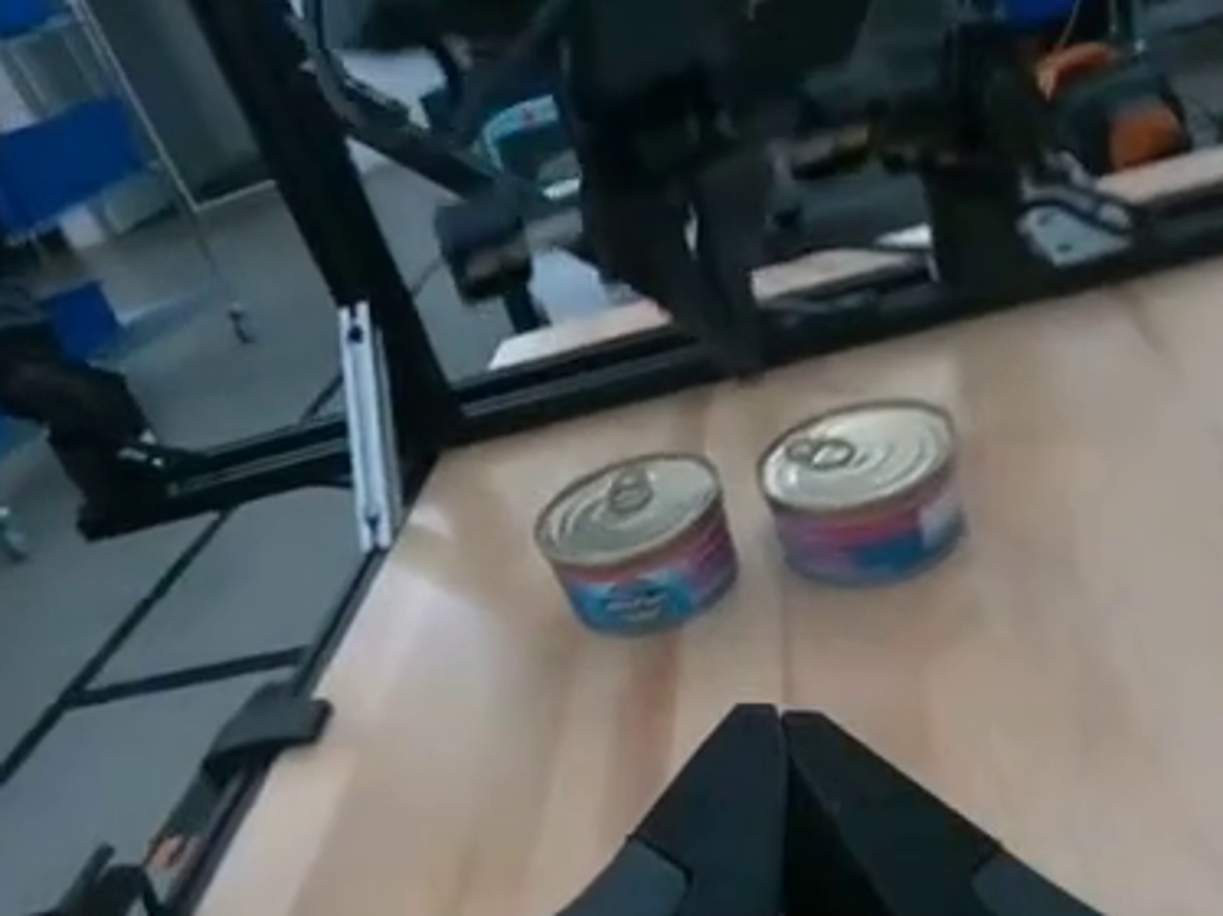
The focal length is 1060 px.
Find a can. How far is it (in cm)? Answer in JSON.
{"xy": [636, 541], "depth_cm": 43.9}
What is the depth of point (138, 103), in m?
4.680
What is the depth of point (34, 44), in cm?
428.5
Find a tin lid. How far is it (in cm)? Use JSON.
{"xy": [868, 449], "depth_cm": 45.1}
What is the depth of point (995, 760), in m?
0.342
